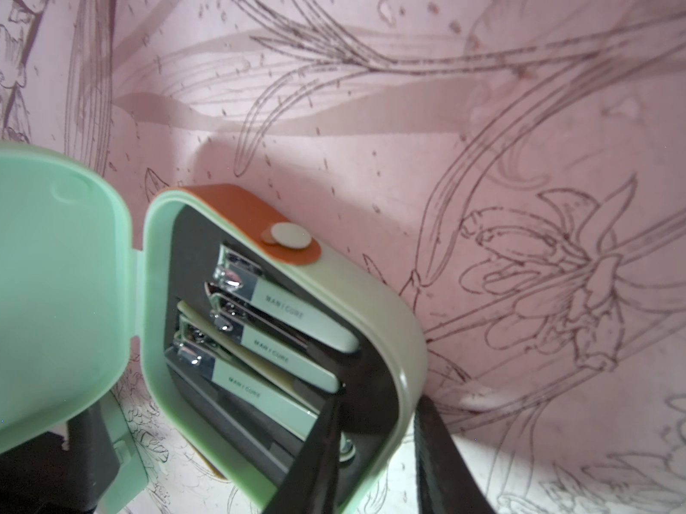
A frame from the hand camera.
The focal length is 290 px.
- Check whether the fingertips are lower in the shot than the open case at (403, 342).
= yes
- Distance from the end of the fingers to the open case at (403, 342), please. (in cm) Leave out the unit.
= 3.2
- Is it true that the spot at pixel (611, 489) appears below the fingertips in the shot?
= yes
